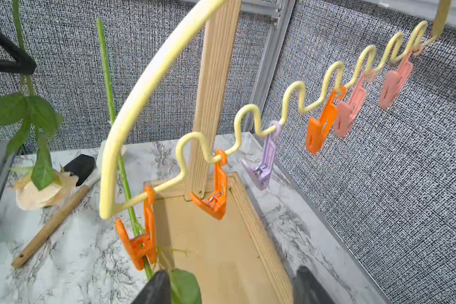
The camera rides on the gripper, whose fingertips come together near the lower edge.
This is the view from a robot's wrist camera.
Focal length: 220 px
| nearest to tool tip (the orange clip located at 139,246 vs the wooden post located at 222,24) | orange clip |
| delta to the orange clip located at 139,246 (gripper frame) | left: 0.073 m, down: 0.050 m, forward: 0.066 m |
